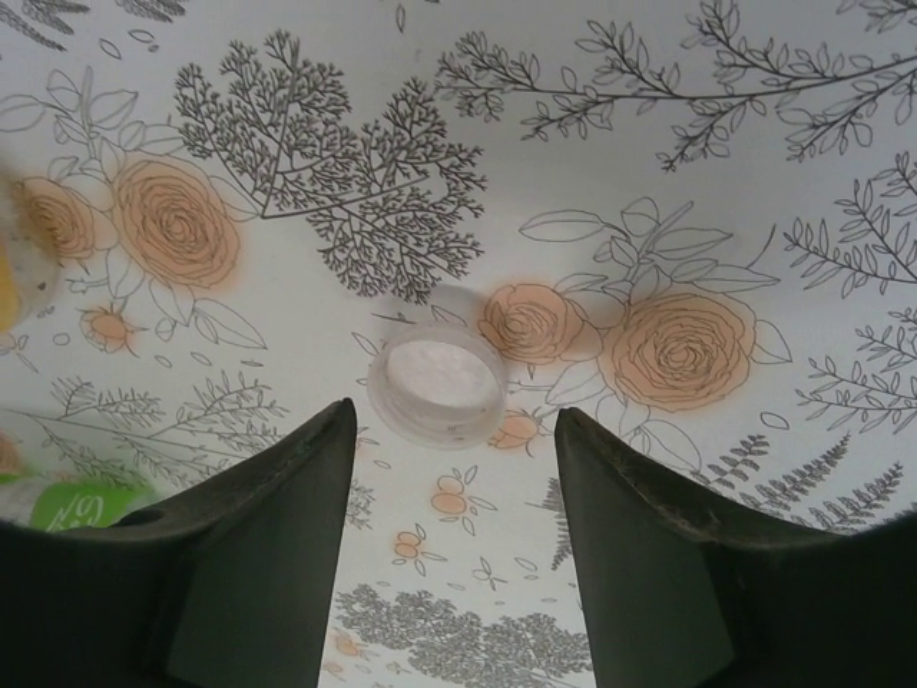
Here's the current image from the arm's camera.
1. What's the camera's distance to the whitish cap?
around 0.176 m
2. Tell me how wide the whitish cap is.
around 0.046 m
